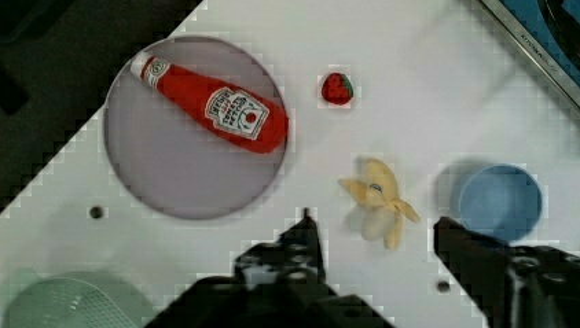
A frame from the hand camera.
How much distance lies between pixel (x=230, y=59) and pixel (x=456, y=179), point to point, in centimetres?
The 3D distance between pixel (x=230, y=59) and pixel (x=456, y=179) comes to 35.0 cm.
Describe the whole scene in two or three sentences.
A white surface seen from above holds a round greyish-purple plate with a red ketchup bottle on it, a small strawberry, a yellow peeled-banana-like toy and a blue cup. A pale green container with a mesh-like pattern sits at the lower left, and dark gripper parts reach in from the bottom and right. A black area fills the upper left corner, and a metal-edged blue and black object is at the upper right.
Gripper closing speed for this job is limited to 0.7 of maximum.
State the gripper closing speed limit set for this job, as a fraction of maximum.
0.7 of maximum
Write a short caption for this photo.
Toy food and dishes on a white surface
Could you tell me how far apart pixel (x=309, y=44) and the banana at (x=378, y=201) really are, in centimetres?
The banana at (x=378, y=201) lies at a distance from pixel (x=309, y=44) of about 23.4 cm.
